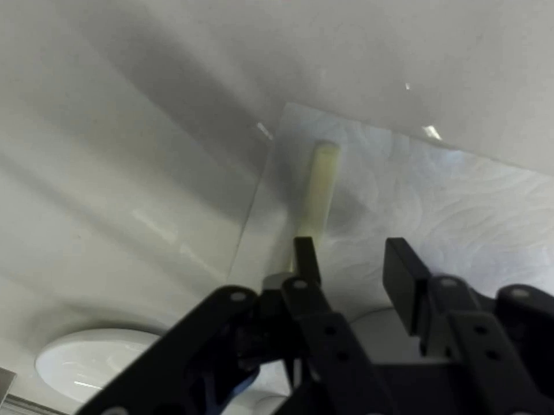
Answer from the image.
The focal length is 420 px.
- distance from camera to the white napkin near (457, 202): 0.17m
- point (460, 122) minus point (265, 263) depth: -0.06m
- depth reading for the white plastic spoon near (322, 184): 0.17m
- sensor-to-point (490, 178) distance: 0.16m
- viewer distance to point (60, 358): 0.26m
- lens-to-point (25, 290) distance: 0.24m
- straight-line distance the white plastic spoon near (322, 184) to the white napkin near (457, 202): 0.06m
